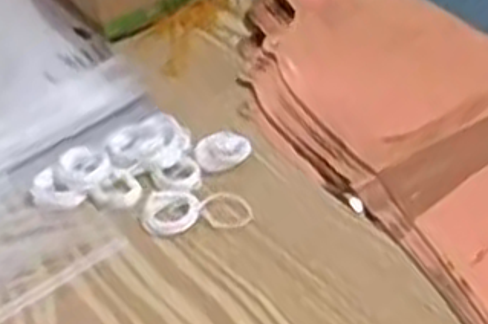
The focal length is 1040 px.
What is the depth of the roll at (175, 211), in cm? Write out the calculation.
Edges: (140, 214), (201, 214)
True span: about 3.1 cm
Span in the image = 201 - 140 = 61 px
Distance from the camera = focal length * true span / span in the image = 1040 * 3.1 / 61 = 52.9 cm
